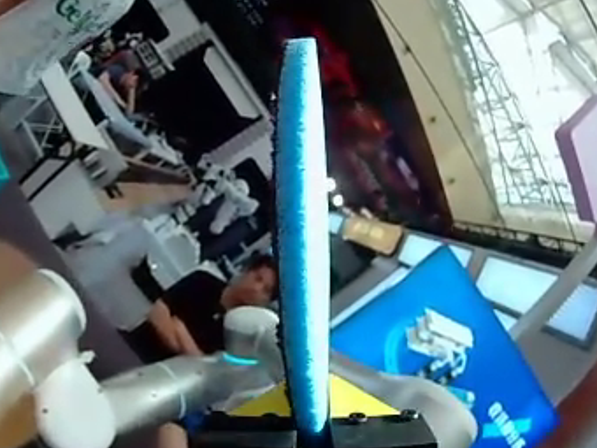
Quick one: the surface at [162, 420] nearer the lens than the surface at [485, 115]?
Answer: Yes
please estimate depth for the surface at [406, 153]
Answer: 5.54 meters
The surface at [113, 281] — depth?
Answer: 2.87 meters
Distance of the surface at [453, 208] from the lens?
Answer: 5.36 meters
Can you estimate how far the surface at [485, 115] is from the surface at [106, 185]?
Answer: 4.86 meters
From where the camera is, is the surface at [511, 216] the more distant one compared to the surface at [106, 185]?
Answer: Yes
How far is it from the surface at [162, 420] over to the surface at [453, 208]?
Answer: 5.56 meters
